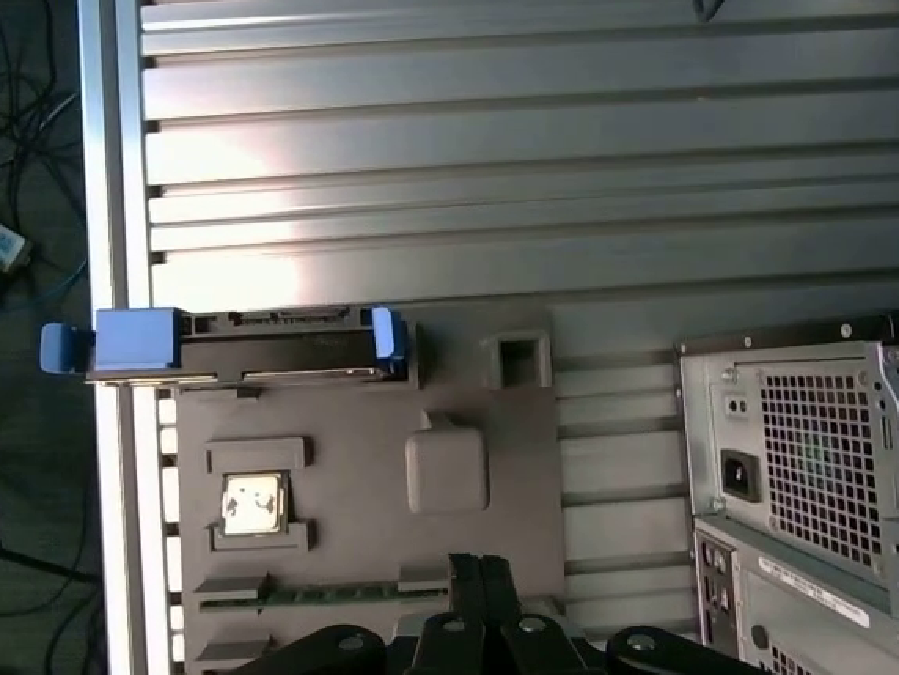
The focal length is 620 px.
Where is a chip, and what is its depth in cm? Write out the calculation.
Pixel: (253, 504)
Endpoints: (222, 505), (286, 505)
Apparent size = 286 - 222 = 64 px
Real size ≈ 3.6 cm
Depth = focal length × real size / apparent size = 620 × 3.6 / 64 = 34.9 cm
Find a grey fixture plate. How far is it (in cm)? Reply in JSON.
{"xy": [517, 479], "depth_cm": 36.0}
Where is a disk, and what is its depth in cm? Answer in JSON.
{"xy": [227, 346], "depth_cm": 21.1}
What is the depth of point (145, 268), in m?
0.366
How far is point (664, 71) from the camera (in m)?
0.378
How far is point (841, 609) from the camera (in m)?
0.230
